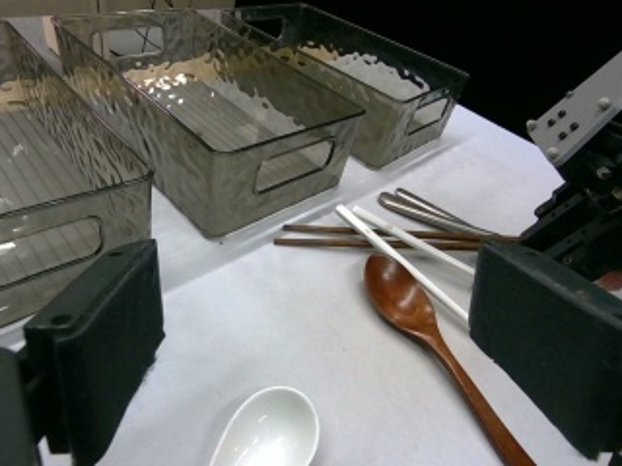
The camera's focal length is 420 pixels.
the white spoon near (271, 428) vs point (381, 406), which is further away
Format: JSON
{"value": "point (381, 406)"}
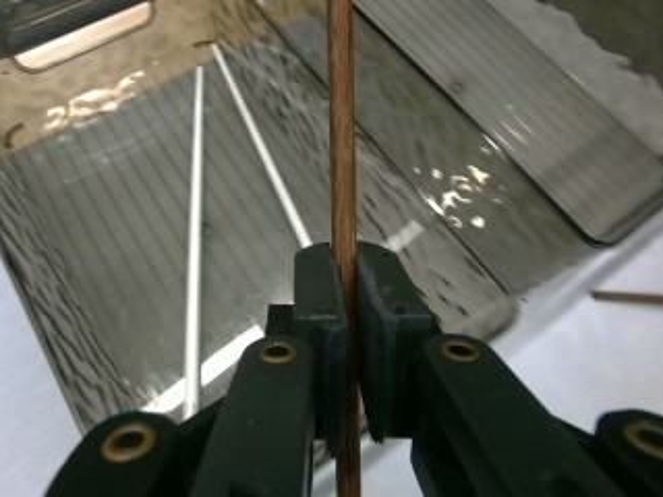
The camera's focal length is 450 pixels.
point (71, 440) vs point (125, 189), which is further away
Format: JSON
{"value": "point (125, 189)"}
